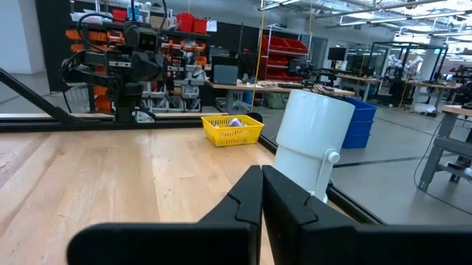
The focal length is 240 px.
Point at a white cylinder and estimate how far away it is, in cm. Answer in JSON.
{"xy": [318, 114], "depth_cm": 35.9}
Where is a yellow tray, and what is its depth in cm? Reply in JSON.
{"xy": [226, 135], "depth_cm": 64.4}
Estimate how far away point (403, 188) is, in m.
2.27
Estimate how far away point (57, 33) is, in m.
3.54
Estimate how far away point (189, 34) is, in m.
2.19
